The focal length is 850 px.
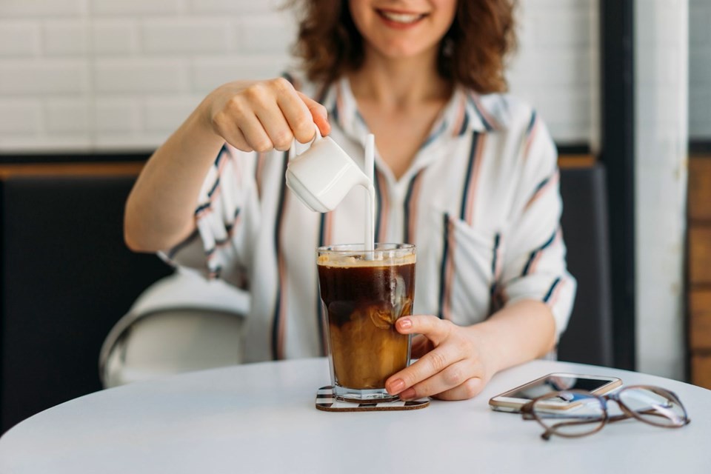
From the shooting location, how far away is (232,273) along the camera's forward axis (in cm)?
154

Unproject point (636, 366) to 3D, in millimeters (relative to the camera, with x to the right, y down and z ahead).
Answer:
(695, 321, 2092)

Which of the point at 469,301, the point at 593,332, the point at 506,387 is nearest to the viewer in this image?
the point at 506,387

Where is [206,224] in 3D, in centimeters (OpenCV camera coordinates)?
(-24, -2, 137)

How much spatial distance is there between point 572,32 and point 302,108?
4.62 ft

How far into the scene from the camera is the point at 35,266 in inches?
74.6

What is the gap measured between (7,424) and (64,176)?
1.86 ft

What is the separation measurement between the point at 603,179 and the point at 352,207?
2.22 ft

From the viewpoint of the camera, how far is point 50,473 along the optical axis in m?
0.71

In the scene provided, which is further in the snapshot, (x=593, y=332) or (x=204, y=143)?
(x=593, y=332)

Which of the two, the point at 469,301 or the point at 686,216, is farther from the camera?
the point at 686,216

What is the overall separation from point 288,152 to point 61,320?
755 millimetres

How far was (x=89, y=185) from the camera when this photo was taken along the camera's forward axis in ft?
6.28

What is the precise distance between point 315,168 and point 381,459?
0.96 ft

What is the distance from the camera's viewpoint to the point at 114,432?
818 millimetres

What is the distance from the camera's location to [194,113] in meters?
1.03

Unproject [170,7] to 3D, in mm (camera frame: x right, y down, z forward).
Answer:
(-455, -565, 2086)

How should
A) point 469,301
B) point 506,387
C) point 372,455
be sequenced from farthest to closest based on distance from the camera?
1. point 469,301
2. point 506,387
3. point 372,455

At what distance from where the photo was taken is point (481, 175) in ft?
5.01

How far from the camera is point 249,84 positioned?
3.12 feet

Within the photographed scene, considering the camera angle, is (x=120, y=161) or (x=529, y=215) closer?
(x=529, y=215)

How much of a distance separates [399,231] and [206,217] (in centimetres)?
34

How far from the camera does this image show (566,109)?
2.12 meters
